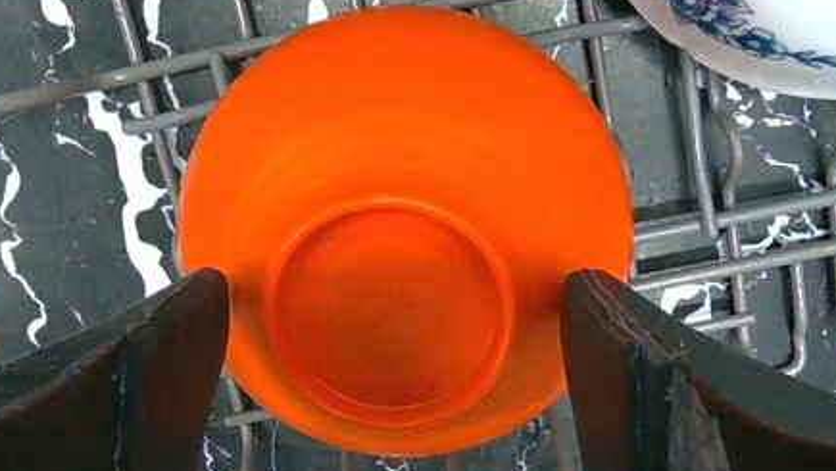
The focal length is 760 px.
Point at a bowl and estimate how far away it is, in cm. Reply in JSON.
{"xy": [402, 181], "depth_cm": 13.9}
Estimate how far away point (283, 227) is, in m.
0.143
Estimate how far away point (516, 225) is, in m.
0.144
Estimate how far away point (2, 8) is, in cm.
19.4
